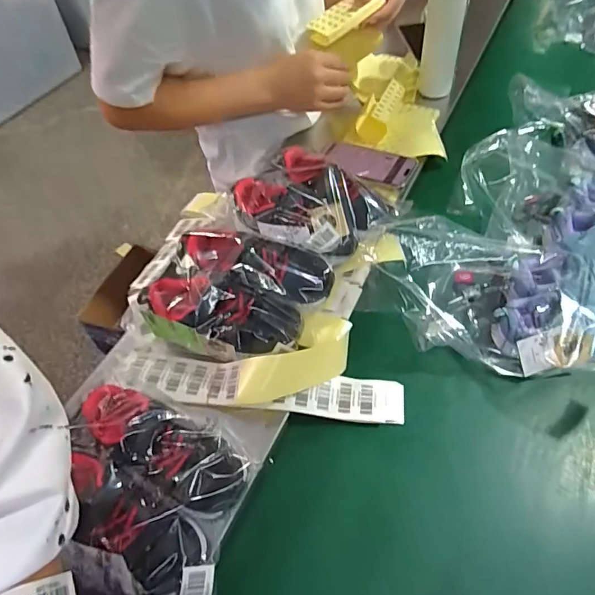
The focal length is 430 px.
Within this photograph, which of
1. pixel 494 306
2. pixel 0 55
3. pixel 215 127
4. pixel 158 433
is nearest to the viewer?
pixel 158 433

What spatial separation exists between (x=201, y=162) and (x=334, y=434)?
1.50 metres

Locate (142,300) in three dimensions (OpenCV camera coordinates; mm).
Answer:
(-173, 6, 517)

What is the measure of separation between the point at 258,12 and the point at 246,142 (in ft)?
0.63

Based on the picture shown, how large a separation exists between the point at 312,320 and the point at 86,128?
6.279 feet

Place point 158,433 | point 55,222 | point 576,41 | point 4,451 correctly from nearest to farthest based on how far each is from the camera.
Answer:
point 4,451 < point 158,433 < point 576,41 < point 55,222

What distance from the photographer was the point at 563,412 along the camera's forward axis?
467mm

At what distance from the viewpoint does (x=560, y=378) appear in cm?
49.0

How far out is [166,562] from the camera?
36.7cm

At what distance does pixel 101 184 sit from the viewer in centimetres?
185.4

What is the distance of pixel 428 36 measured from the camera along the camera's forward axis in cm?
81.4

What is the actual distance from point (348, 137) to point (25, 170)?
1.68 metres

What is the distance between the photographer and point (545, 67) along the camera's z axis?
0.94 metres

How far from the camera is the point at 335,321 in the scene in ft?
1.73

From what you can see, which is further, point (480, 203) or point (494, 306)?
point (480, 203)

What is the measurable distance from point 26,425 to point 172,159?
1777 millimetres

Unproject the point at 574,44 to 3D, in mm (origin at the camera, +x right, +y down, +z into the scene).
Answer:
(590, -533, 917)

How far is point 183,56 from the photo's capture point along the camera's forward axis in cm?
61.7

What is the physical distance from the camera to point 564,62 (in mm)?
926

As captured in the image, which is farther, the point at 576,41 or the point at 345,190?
the point at 576,41

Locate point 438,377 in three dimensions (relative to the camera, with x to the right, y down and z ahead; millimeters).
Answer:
(174, 99, 513)

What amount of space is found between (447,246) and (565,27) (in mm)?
769

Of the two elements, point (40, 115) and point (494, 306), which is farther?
point (40, 115)
